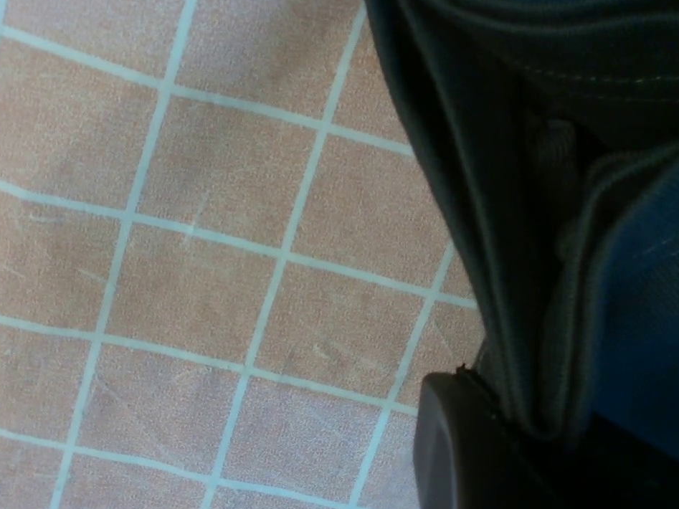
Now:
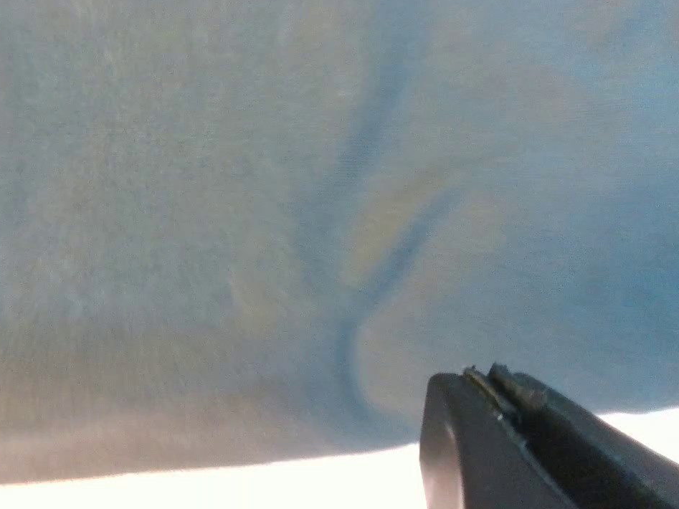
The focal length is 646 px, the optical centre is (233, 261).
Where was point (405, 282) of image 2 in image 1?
out of view
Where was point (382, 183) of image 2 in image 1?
out of view
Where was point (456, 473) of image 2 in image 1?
on the gripper
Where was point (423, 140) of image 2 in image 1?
out of view
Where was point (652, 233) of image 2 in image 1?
out of view
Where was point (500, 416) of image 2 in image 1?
on the gripper
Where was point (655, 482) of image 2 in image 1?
on the gripper
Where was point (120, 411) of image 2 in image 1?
out of view
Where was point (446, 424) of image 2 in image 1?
on the gripper
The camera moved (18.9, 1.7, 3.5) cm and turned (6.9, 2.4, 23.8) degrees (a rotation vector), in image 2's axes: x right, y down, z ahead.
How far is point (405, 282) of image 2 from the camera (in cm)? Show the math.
Same point in image 1: out of view, so can't triangulate
Depth: about 20.3 cm
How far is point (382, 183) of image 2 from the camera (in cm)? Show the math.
Same point in image 1: out of view, so can't triangulate
Depth: about 19.6 cm
